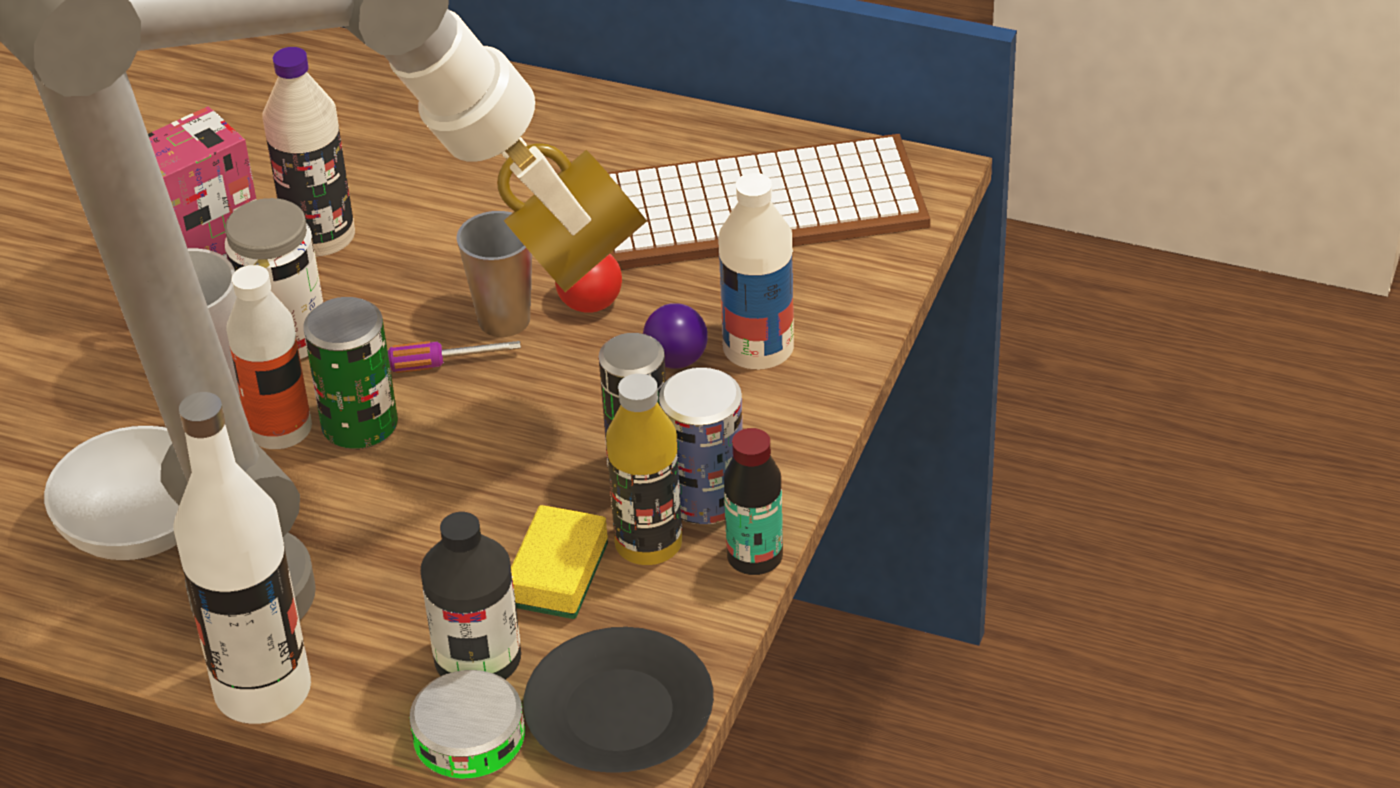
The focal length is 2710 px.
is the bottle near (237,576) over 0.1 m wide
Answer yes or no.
No
